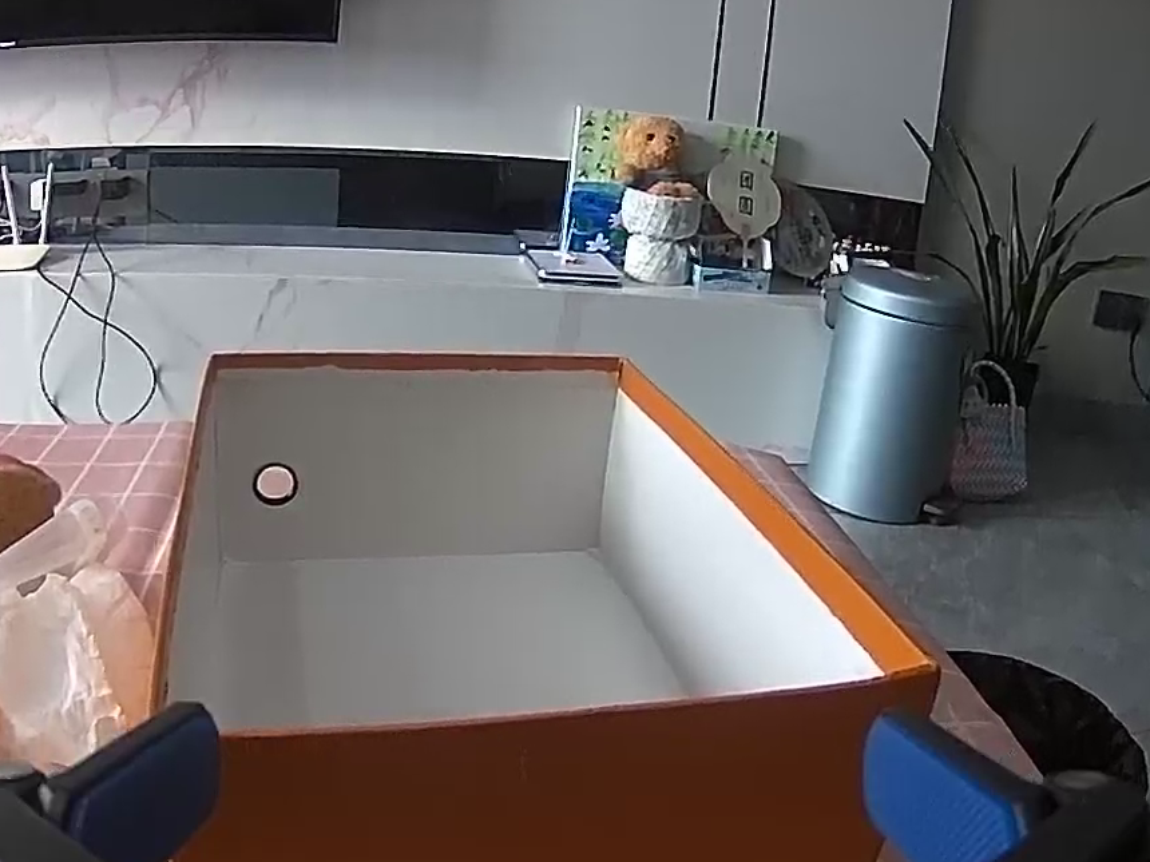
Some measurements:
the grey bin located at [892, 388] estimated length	41.6 centimetres
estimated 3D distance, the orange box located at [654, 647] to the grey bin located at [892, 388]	119.7 centimetres
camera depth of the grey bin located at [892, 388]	154.4 centimetres
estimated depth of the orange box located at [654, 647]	47.9 centimetres
